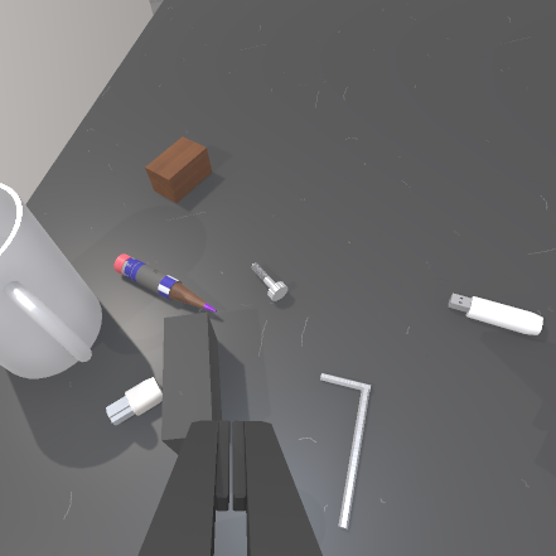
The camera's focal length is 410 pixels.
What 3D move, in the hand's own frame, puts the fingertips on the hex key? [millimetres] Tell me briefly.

71 mm to the right, 110 mm down and 114 mm forward in the hand's frame.

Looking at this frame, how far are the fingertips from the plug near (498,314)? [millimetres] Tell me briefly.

Around 243 mm, I'd say.

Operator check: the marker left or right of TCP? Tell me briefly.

Left!

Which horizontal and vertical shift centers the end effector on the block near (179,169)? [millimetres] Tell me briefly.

Shift 46 mm to the left and 23 mm up.

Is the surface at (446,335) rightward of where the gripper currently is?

Yes.

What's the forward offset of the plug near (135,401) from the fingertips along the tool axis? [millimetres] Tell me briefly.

Looks like 141 mm.

